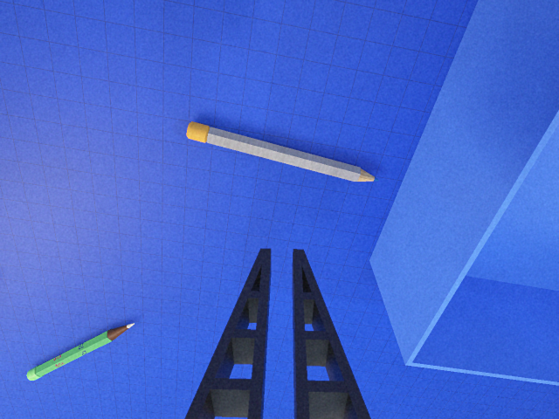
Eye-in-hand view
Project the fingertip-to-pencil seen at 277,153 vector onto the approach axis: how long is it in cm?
8.0 centimeters

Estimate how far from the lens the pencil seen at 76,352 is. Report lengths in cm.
25.7 centimeters

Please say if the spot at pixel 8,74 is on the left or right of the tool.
Left

